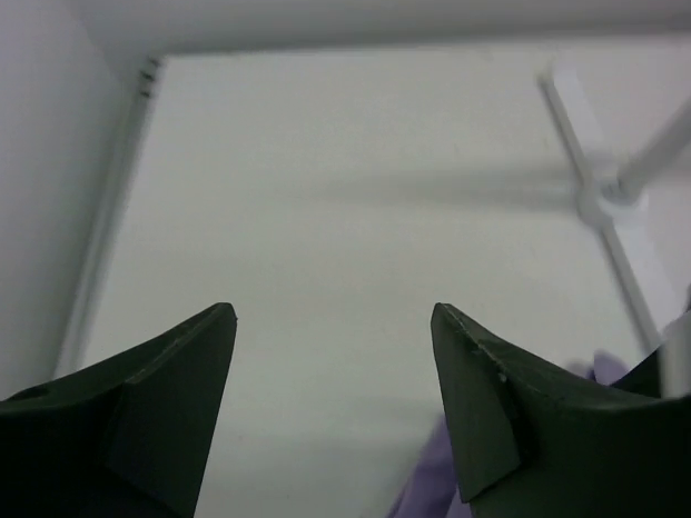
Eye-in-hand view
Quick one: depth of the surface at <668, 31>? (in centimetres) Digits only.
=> 54.3
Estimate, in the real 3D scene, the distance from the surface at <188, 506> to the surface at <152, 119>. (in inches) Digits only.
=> 20.3
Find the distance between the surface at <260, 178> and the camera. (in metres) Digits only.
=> 0.477
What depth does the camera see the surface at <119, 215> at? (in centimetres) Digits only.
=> 47.2
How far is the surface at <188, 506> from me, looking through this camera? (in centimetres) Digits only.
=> 10.9
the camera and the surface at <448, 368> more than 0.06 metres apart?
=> Yes.
